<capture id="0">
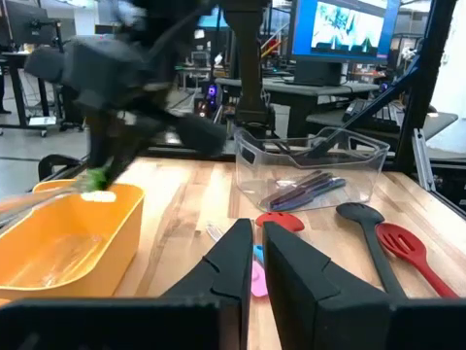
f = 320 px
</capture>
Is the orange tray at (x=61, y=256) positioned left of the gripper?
yes

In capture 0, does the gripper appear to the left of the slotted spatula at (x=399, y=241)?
yes

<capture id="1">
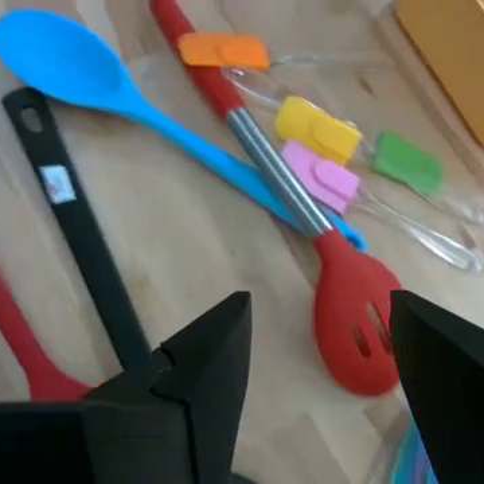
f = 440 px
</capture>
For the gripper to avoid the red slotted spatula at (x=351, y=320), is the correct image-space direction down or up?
up

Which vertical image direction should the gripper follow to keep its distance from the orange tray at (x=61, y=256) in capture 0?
up

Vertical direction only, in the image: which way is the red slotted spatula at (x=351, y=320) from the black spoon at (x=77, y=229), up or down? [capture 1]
down

